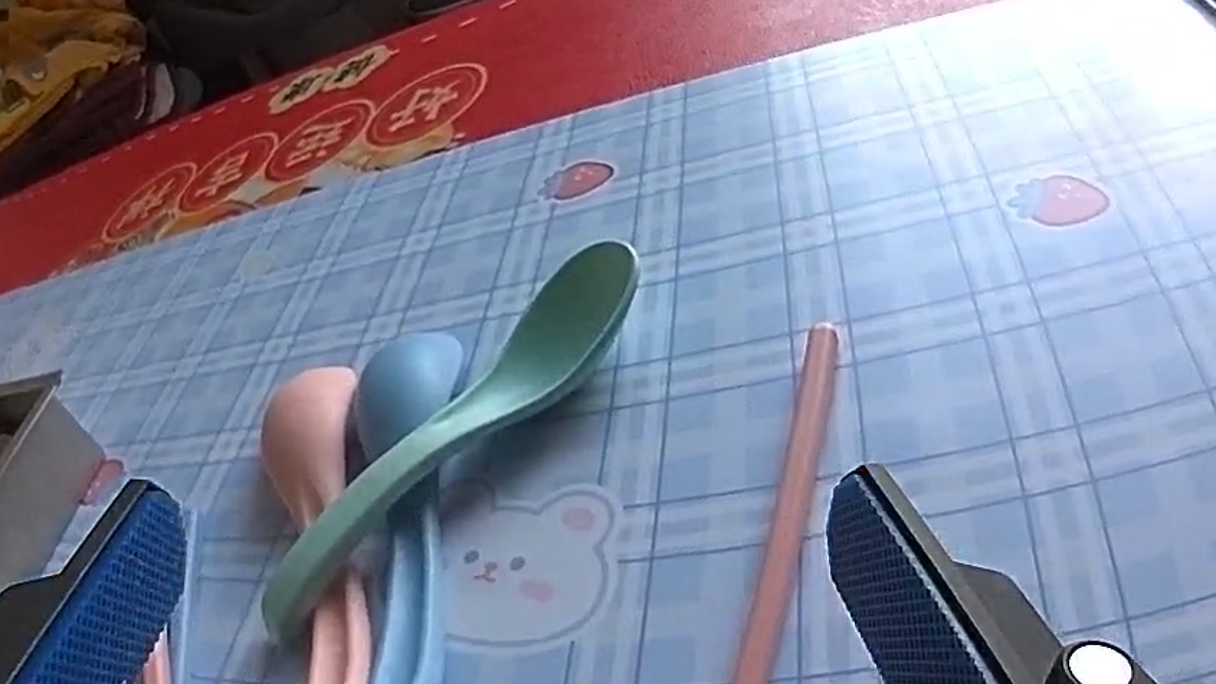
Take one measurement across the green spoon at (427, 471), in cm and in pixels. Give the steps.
Real span: about 14.3 cm
Opposite edges: (269, 634), (636, 257)
Span in the image = sqrt((636 - 269)^2 + (634 - 257)^2) = 526 px
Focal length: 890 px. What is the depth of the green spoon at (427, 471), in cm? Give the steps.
Depth = focal length * real span / span in the image = 890 * 14.3 / 526 = 24.2 cm
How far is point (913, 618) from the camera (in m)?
0.083
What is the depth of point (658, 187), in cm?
31.2
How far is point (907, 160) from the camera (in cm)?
26.3
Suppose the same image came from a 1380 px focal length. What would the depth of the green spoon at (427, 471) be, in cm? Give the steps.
Depth = focal length * real span / span in the image = 1380 * 14.3 / 526 = 37.5 cm
